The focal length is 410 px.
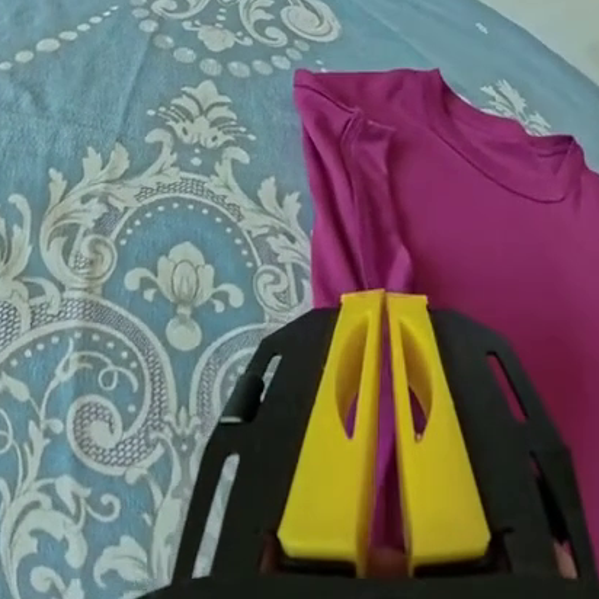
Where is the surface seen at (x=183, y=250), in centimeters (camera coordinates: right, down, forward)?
(-7.1, -3.0, 25.0)

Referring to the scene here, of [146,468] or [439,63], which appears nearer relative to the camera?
[146,468]

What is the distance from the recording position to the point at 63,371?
197mm

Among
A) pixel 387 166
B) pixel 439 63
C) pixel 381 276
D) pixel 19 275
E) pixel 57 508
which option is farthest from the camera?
pixel 439 63

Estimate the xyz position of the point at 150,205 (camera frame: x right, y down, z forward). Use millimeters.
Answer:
(-96, -59, 254)

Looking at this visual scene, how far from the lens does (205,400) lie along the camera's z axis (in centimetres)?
21.8

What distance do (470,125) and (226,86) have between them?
0.868ft

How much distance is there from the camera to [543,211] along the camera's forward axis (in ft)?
1.325

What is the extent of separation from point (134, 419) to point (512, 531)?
18.9 centimetres

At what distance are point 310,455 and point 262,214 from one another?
22.2cm

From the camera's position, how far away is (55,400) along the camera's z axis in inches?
7.50

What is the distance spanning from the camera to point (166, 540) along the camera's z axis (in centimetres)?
17.9

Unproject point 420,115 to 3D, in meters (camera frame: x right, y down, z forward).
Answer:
(0.116, -0.188, 0.378)

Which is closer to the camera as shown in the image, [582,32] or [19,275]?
[19,275]

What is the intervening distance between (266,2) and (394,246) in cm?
32.5

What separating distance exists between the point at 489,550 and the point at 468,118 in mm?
456

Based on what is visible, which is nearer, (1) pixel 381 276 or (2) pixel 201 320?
(2) pixel 201 320

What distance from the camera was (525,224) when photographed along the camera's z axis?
1.250 ft

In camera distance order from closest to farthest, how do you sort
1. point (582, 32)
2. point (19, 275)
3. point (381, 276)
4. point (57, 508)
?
point (57, 508) < point (19, 275) < point (381, 276) < point (582, 32)

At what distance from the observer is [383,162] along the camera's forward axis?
32.9cm

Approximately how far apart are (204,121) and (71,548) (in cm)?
28.4

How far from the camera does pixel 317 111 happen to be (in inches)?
12.69

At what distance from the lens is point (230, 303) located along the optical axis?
24.6 cm
